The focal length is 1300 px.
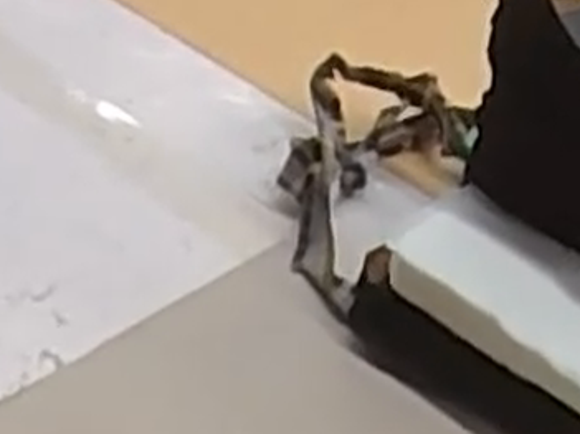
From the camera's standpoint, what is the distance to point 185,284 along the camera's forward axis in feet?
2.17

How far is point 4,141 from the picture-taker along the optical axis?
2.517 ft

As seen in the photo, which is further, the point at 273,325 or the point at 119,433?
the point at 273,325

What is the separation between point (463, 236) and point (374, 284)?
0.163 feet

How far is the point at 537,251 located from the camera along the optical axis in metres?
0.63

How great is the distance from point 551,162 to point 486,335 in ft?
0.29

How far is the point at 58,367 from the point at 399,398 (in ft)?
0.52

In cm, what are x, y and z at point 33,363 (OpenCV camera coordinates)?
(-11.9, 6.8, 61.3)

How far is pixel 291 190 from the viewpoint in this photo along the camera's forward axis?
2.333 ft

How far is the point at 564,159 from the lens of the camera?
1.989 feet

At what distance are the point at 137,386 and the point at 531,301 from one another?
0.19m

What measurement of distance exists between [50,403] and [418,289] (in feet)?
0.58

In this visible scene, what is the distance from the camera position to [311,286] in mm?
664

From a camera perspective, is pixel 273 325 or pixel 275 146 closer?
pixel 273 325

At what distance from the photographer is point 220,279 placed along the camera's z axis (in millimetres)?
664

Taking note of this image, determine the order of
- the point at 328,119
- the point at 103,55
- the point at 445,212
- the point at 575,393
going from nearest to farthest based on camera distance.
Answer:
the point at 575,393 → the point at 445,212 → the point at 328,119 → the point at 103,55

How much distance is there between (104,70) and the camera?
835 mm

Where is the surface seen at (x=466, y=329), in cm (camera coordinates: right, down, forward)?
(8.2, 5.2, 59.9)

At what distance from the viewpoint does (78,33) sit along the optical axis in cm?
87.3

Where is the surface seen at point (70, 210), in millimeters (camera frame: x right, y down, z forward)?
(-118, -4, 708)

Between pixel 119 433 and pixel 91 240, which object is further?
pixel 91 240

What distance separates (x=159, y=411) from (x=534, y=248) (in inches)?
7.69

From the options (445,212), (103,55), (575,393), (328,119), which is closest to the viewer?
(575,393)
